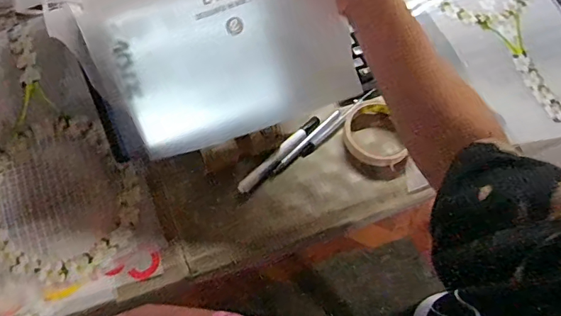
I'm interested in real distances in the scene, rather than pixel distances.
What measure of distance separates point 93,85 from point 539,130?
58.1 centimetres

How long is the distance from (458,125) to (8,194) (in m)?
0.490

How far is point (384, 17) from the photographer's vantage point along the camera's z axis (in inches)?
17.72

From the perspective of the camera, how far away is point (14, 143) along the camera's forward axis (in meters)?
0.527

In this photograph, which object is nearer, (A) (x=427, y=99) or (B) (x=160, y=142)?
(A) (x=427, y=99)

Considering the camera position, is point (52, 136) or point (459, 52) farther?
point (459, 52)

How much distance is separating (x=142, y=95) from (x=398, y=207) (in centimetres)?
33.1

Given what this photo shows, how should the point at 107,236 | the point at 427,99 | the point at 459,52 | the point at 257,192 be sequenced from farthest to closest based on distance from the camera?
1. the point at 459,52
2. the point at 257,192
3. the point at 107,236
4. the point at 427,99

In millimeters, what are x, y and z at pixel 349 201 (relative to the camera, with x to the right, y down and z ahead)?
(84, 53, 561)

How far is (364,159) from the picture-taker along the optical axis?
0.587 m

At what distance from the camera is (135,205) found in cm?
51.4

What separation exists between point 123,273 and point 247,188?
16.9 centimetres

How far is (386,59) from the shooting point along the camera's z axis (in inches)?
18.22

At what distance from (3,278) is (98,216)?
11.3 cm

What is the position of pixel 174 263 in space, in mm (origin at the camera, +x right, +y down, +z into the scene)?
(-117, 117, 496)

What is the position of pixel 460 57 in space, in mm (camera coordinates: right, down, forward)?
(257, -144, 661)

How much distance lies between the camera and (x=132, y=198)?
518 mm

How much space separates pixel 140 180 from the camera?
1.726ft

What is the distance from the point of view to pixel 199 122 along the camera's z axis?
1.704 feet

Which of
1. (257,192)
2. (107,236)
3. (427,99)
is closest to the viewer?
(427,99)

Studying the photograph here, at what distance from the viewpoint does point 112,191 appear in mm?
517

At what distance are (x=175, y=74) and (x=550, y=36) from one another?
0.566 metres
